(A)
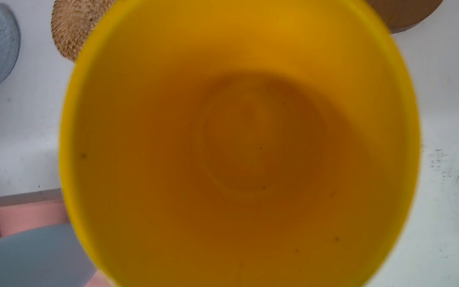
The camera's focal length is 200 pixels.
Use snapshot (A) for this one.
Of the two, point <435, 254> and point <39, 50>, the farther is point <39, 50>.
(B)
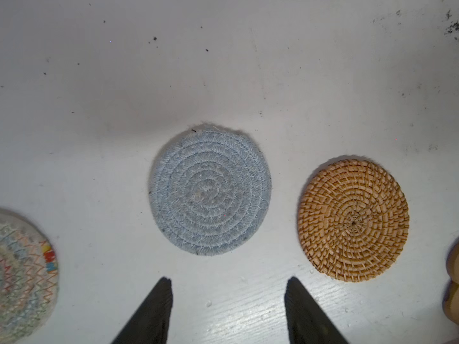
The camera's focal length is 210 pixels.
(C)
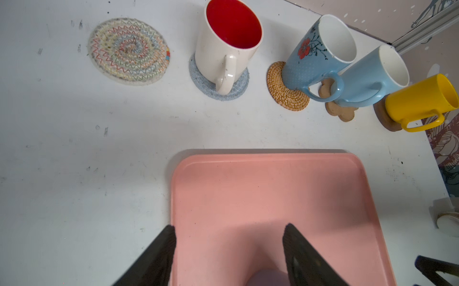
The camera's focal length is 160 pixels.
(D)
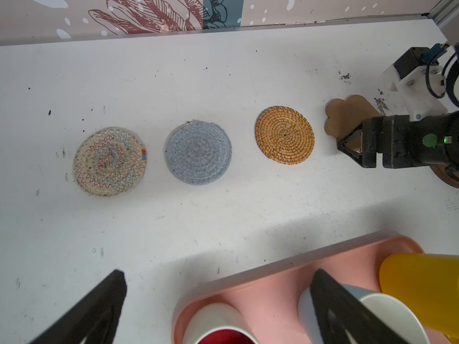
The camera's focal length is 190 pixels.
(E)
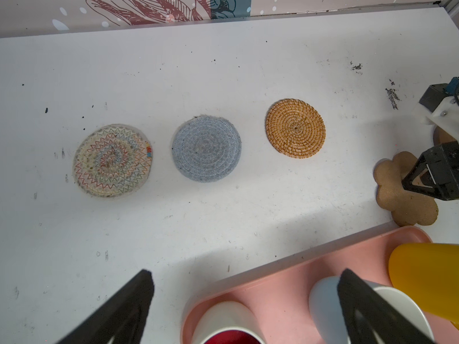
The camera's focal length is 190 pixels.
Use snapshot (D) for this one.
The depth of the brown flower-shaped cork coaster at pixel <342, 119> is 378mm.
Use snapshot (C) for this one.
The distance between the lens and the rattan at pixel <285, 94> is 325mm.
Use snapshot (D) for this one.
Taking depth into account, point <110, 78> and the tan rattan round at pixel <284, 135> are 324mm apart.
